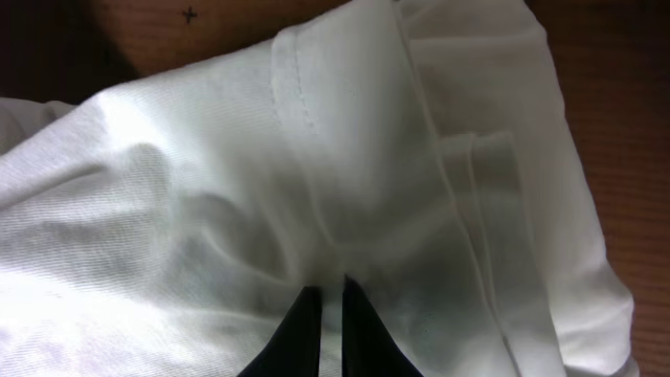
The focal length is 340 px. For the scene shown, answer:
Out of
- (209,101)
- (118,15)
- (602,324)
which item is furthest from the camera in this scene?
(118,15)

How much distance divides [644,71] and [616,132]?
0.023m

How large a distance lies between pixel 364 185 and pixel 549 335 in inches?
2.94

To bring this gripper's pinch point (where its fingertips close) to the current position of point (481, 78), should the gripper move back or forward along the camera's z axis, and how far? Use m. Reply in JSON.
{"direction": "forward", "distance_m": 0.018}

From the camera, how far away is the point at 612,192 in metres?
0.130

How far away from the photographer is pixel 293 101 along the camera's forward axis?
0.293 ft

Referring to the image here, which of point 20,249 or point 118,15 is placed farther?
point 118,15

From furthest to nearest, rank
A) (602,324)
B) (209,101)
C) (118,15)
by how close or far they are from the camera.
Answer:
(118,15), (602,324), (209,101)

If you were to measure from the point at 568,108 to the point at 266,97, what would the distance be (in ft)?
0.372

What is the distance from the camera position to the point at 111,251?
0.087 meters

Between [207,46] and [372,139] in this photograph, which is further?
[207,46]

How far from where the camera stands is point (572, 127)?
12.8cm

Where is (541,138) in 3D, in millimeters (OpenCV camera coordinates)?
(70, -16, 112)

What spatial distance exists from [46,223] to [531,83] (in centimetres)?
15.0

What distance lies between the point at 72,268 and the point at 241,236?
1.69 inches

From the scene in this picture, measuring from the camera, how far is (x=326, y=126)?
9.2 cm

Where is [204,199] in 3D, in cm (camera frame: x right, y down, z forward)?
(-3.4, 0.3, 9.2)

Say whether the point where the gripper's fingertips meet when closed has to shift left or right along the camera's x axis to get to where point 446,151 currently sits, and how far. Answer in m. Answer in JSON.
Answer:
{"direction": "right", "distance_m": 0.036}

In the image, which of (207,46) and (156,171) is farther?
(207,46)

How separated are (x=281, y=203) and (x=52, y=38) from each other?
128 millimetres

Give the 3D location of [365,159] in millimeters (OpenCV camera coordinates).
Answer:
(10, -8, 96)

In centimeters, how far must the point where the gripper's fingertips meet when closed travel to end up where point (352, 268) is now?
1.3

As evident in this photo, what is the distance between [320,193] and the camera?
0.095m

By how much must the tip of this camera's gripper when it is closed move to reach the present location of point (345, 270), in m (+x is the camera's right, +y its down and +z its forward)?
(0.004, -0.011, 0.002)

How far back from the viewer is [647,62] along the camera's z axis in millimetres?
123

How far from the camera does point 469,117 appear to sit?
111mm

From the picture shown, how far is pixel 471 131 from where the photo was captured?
0.110m
